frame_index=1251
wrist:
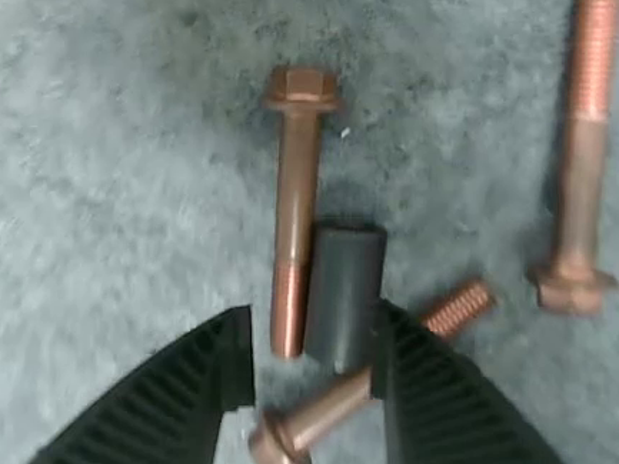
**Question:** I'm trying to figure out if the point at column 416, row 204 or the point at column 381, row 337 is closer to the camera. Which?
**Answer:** The point at column 381, row 337.

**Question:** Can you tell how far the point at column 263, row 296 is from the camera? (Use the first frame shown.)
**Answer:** Roughly 17.3cm.

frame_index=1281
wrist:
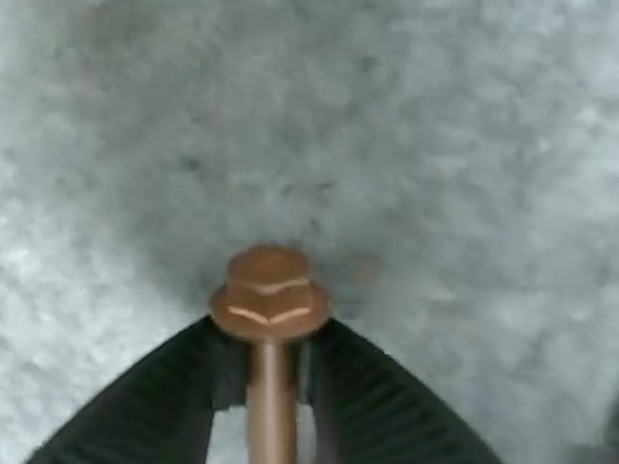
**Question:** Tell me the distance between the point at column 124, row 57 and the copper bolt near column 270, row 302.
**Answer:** Roughly 4.8cm.

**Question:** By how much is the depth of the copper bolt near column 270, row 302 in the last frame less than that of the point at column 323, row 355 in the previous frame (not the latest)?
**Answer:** 5.3cm.

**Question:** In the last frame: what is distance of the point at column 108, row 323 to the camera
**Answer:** Roughly 12.6cm.

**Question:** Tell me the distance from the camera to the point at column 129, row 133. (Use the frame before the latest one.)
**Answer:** Roughly 16.6cm.

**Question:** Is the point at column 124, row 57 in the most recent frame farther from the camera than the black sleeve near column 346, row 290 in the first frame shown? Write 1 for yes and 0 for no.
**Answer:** 0

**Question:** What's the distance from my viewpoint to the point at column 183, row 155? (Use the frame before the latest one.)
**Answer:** Roughly 16.6cm.

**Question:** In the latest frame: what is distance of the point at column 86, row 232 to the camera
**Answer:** Roughly 11.9cm.

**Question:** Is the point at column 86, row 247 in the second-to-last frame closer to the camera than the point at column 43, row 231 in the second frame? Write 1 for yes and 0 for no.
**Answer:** 0

